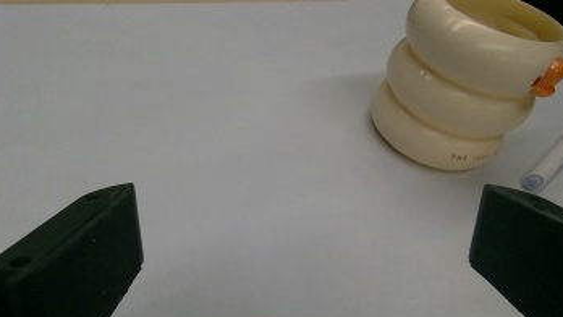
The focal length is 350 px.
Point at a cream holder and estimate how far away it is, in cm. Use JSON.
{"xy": [481, 59], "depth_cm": 19.5}
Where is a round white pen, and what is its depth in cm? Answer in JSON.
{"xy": [536, 180], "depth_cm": 26.1}
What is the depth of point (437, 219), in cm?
22.9
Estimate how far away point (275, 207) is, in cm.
21.1
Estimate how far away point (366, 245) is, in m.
0.205
